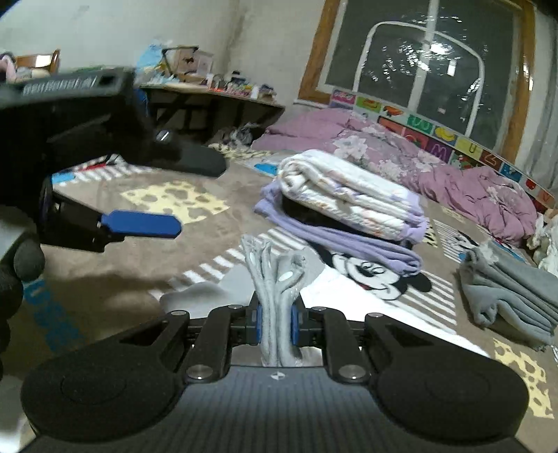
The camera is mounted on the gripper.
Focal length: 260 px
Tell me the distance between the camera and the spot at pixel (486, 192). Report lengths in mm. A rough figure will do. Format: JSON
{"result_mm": 1021}
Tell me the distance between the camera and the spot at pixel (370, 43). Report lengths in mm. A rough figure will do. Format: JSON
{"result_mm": 1239}
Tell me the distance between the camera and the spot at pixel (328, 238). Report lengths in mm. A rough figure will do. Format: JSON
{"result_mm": 369}
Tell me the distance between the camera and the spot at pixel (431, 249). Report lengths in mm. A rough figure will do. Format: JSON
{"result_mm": 480}
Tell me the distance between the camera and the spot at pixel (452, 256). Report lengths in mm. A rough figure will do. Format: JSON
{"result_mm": 481}
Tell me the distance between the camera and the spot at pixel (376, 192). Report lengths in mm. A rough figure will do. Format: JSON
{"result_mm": 347}
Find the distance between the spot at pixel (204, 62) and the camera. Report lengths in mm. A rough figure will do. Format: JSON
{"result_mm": 1531}
